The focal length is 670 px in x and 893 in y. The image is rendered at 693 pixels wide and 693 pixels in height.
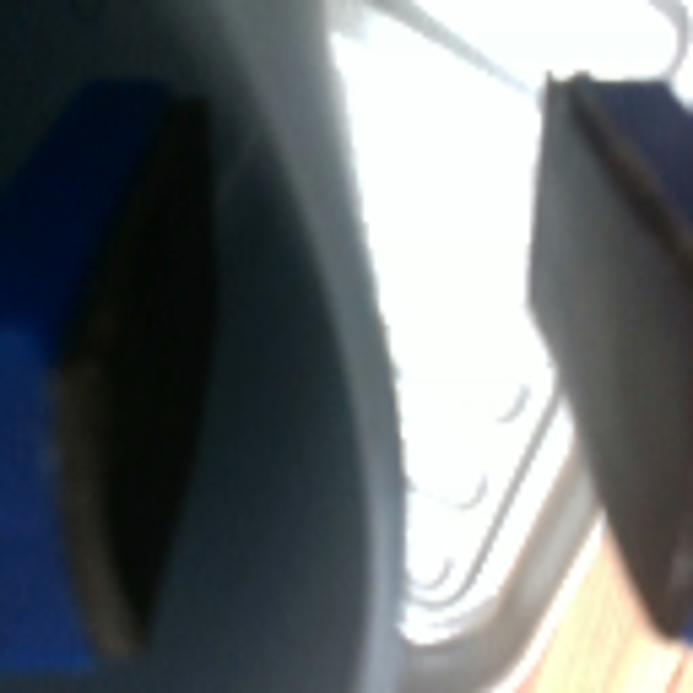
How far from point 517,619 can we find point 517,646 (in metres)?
0.011

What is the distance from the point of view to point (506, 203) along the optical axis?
23.2 centimetres

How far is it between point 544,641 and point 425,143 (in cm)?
17.4

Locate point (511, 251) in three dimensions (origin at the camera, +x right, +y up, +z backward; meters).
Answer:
(0.058, 0.025, -0.237)

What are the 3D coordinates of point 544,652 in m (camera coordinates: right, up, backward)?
(0.087, -0.101, -0.297)

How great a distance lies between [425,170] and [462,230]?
2.1 cm

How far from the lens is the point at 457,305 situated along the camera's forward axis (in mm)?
242

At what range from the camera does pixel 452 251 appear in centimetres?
23.5

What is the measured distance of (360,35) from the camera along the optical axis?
0.207 metres

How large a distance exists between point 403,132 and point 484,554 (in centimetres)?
13.4

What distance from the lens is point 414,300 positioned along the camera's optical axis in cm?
23.9

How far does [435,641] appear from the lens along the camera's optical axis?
0.285m

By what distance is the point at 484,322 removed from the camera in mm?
245

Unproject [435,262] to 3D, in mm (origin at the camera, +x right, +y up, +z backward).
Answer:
(31, 22, -235)

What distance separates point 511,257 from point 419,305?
35 millimetres

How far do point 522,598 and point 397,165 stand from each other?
0.152 metres

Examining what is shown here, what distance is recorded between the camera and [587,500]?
0.275 metres

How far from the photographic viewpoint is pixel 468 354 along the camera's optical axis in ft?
0.813
